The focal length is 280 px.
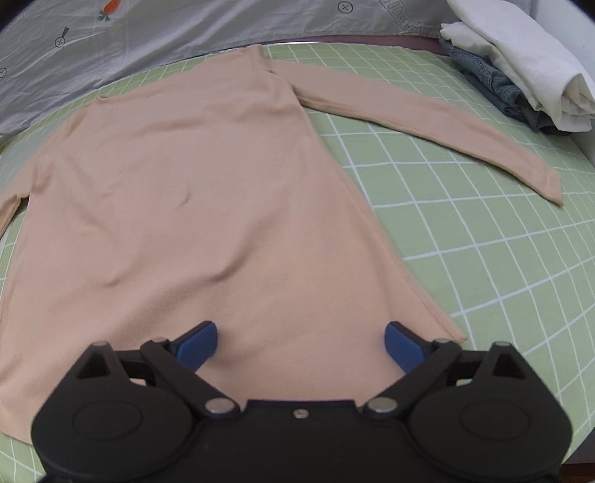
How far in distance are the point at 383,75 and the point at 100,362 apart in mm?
445

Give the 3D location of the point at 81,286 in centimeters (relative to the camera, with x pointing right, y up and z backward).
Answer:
(-16.6, -2.2, -15.8)

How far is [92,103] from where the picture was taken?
0.309m

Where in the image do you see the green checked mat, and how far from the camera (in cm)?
(465,237), 18.9 cm

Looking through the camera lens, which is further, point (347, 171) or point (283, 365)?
point (347, 171)

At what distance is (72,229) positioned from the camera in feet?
0.599

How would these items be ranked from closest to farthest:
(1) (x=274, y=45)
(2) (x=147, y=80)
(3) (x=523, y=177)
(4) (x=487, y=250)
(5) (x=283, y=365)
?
(5) (x=283, y=365) → (4) (x=487, y=250) → (3) (x=523, y=177) → (2) (x=147, y=80) → (1) (x=274, y=45)

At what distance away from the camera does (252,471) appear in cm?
3.7

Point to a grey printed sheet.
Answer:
(148,41)

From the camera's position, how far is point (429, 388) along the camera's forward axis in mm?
61

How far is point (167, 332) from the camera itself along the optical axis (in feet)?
0.478

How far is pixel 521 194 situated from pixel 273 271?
0.264 metres

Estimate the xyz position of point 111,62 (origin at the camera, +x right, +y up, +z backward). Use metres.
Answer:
(-0.386, 0.392, -0.346)

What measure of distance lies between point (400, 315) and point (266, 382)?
0.284 ft

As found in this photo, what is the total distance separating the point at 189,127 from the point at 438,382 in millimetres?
288

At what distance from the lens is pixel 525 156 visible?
25.7 cm

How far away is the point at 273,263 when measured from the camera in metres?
0.174

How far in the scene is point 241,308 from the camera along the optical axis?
0.156m

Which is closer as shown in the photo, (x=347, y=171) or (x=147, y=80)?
(x=347, y=171)
